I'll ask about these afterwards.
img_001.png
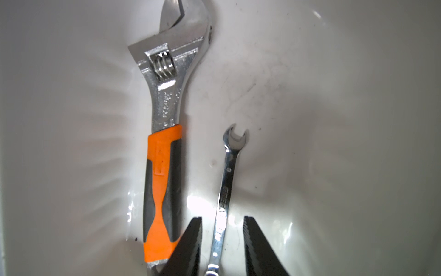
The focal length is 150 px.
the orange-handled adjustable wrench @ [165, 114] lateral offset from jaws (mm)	39 left
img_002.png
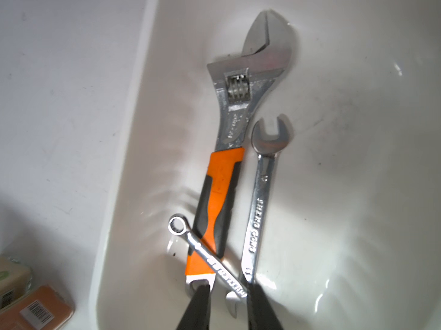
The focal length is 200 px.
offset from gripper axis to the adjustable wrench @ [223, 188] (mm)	2 left, 18 up
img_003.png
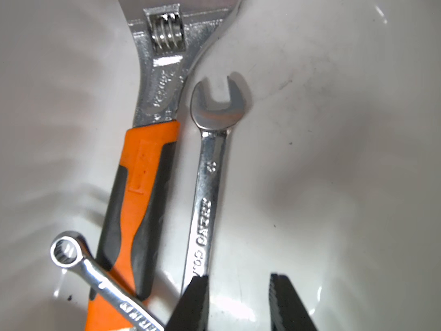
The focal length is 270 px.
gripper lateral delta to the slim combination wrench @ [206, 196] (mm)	15 left
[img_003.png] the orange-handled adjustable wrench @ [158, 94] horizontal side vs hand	left
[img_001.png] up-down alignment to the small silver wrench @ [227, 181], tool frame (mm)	9 up
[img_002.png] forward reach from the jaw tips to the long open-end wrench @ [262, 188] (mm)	69
